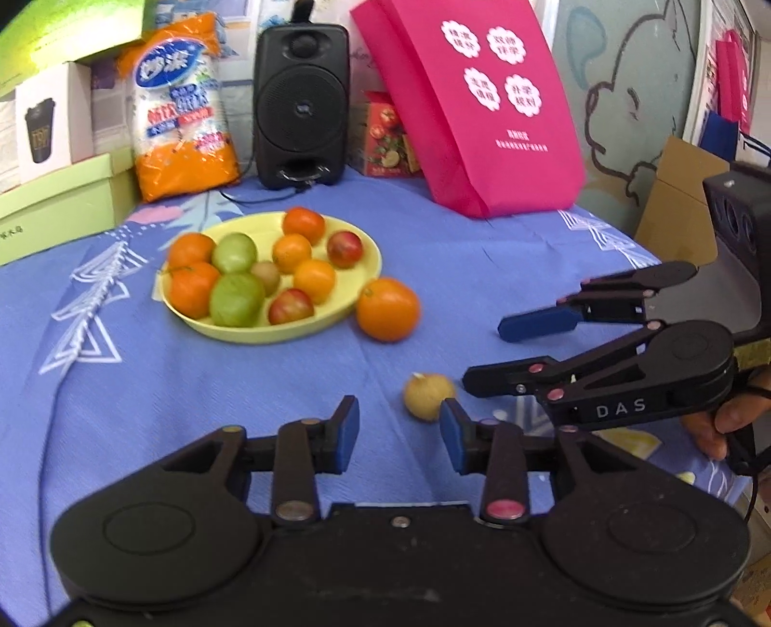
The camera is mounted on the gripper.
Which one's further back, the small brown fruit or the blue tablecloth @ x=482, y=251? It would be the blue tablecloth.
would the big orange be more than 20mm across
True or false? true
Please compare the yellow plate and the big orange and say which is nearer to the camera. The nearer one is the big orange.
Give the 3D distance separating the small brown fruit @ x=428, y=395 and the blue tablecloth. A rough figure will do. Looks like 224mm.
